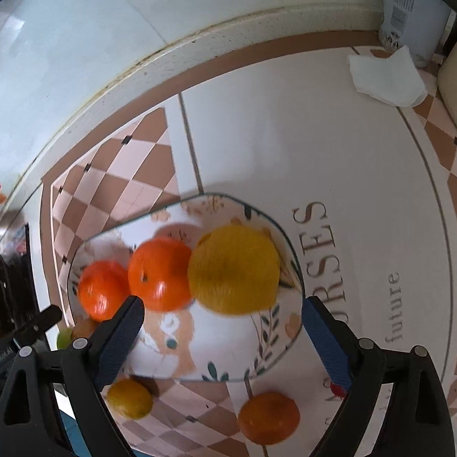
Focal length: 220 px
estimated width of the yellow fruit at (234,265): 5.6 centimetres
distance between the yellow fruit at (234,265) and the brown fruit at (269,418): 13.3 centimetres
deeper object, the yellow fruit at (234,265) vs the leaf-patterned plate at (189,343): the leaf-patterned plate
